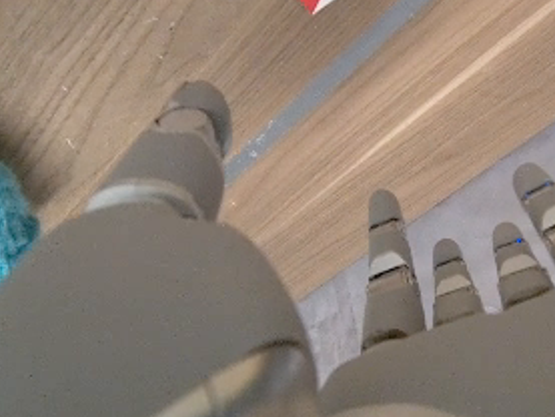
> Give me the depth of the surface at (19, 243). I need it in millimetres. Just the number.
269
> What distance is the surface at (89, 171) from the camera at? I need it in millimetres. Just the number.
337
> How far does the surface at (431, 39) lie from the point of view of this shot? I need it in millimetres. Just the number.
302
